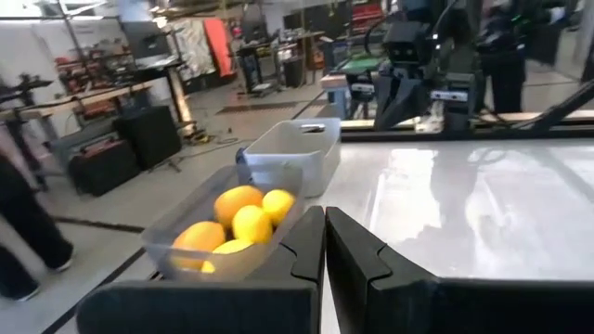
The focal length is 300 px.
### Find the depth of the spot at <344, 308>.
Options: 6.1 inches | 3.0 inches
3.0 inches

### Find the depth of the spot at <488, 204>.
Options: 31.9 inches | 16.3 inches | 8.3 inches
16.3 inches

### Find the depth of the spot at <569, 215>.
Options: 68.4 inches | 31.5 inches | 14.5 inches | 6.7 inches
14.5 inches

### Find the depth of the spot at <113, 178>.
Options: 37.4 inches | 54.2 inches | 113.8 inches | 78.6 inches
113.8 inches

